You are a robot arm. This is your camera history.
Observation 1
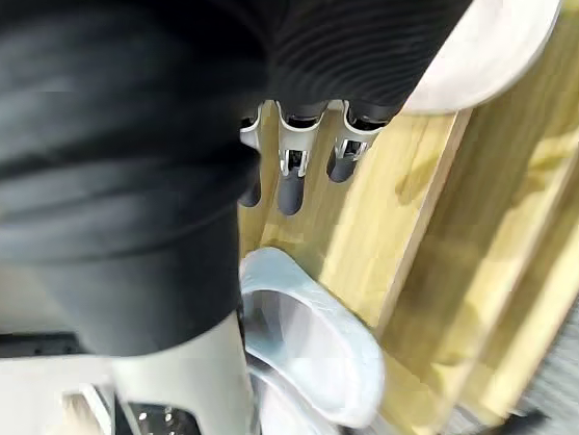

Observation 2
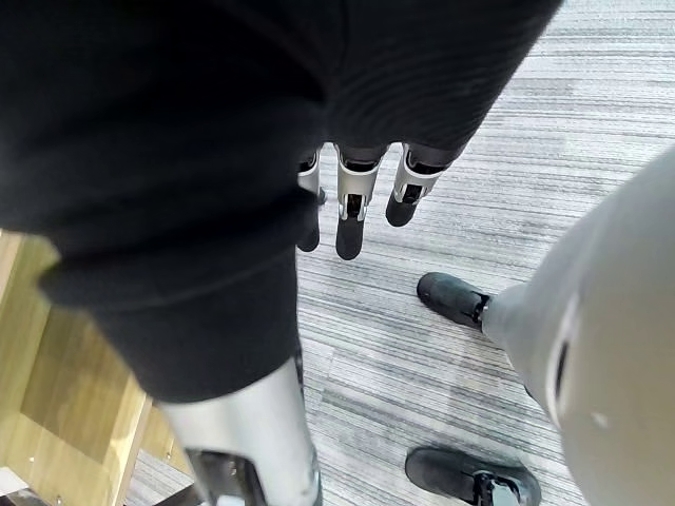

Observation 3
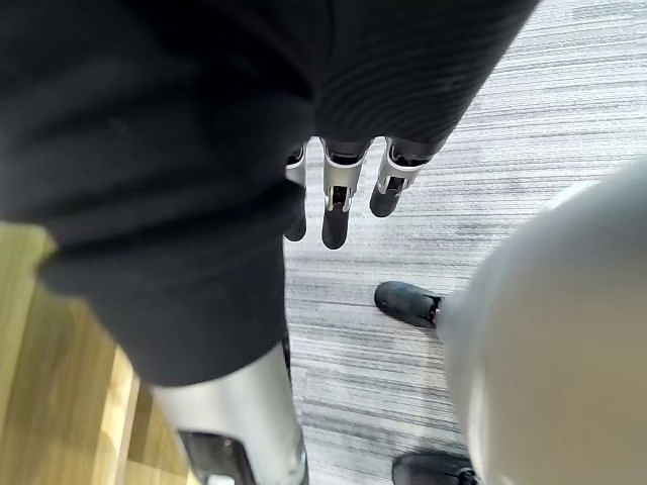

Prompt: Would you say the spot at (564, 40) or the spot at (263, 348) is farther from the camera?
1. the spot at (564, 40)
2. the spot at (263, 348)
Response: 1

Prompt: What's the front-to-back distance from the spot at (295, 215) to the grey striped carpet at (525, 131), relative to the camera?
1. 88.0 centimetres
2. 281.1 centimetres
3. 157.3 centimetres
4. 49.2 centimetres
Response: 4

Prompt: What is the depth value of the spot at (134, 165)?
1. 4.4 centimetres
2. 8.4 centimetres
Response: 1

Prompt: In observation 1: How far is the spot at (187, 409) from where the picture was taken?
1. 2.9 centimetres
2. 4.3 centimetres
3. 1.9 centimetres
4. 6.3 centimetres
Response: 4

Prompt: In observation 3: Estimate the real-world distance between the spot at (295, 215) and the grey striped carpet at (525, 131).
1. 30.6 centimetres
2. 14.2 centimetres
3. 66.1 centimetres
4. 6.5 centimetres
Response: 3

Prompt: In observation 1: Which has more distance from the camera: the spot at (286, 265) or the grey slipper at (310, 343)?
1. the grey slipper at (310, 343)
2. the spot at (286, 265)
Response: 2

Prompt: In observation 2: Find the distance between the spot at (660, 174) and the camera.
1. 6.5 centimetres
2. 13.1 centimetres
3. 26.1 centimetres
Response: 2

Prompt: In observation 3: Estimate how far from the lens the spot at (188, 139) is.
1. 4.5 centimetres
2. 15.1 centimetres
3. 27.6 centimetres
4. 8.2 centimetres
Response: 1

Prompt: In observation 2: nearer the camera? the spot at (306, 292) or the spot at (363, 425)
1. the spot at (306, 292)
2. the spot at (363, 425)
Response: 2

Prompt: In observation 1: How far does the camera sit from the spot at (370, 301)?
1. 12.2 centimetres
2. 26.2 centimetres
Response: 2

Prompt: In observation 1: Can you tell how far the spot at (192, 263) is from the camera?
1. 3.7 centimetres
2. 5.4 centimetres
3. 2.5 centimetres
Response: 2

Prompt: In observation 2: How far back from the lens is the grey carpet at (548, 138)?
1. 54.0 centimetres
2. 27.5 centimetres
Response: 1

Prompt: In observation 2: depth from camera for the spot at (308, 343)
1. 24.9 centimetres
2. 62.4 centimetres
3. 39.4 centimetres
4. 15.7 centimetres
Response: 2

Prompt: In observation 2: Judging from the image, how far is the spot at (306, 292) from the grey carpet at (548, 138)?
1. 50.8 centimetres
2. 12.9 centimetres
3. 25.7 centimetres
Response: 1

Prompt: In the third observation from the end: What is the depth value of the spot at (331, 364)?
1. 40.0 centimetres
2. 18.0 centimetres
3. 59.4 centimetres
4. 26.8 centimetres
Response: 4

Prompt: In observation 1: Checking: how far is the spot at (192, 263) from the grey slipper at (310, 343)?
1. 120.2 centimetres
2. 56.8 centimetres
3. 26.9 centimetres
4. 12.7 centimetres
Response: 3

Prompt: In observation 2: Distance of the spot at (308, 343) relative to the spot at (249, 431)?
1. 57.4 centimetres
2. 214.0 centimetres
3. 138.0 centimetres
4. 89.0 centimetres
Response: 1

